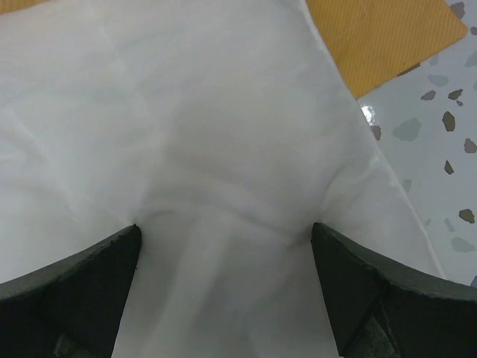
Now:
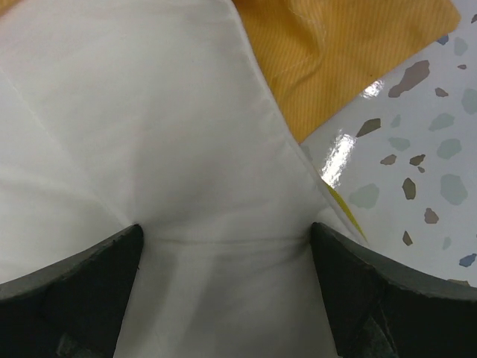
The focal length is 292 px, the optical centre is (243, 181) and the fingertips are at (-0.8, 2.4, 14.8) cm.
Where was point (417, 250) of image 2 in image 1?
[459, 178]
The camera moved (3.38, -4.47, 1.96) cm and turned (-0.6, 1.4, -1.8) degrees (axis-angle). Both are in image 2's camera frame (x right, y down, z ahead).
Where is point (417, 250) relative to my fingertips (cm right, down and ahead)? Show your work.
Same point in image 1: (459, 178)
Lens distortion: small
With the camera's turn undone = (459, 178) rotated by (0.6, -1.4, 1.8) degrees = (448, 182)
Parallax in y = 182 - 250 = -68 px
Pixels from centre = 182 - 181 = 1 px
Depth = (focal length · move down - pixels from centre · move ahead) / parallax = (292 · (-4.47) - 1 · 1.96) / (-68) = (-1305.24 - 1.96) / (-68) = -1307.2 / (-68) = 19.2 cm
Right of the camera ≈ 11.6 cm
Down from the camera ≈ 4.7 cm
From the fingertips = (right, down, depth) - fingertips = (11.6, 4.7, 19.2) - (-0.8, 2.4, 14.8) = (12.4, 2.3, 4.4) cm
If I closed now, would that point be between the fingertips? no
